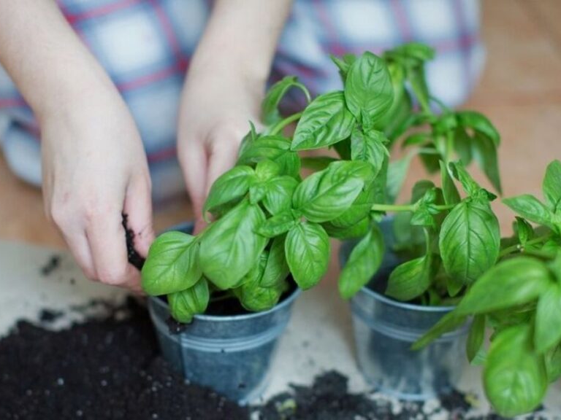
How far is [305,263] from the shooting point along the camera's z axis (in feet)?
2.60

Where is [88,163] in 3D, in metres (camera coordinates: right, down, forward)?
(-0.19, -0.05, 0.91)

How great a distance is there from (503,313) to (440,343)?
0.76 feet

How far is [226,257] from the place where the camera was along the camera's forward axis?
76 cm

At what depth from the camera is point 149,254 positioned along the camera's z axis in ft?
2.73

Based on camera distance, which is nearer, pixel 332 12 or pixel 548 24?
pixel 332 12

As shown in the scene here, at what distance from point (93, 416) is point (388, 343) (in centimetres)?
34

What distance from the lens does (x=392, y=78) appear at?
3.35 ft

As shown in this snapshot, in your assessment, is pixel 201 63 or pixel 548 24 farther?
pixel 548 24

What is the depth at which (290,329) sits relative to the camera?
46.1 inches

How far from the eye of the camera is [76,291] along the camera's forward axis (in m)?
1.20

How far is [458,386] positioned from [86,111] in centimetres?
54

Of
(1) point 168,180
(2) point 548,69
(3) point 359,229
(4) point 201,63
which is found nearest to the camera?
(3) point 359,229

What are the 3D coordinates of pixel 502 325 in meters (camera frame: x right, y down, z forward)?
(0.19, 0.10, 0.78)

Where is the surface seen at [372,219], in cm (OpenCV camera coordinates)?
(9, 1, 89)

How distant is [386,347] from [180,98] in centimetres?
43

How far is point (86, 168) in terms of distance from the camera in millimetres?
909

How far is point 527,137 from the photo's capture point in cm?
155

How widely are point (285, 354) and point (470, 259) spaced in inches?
15.2

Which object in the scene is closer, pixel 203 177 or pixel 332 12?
pixel 203 177

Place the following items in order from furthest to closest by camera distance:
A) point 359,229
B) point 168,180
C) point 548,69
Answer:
point 548,69
point 168,180
point 359,229

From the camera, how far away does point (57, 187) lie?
0.92 m

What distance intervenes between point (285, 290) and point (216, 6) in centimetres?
40
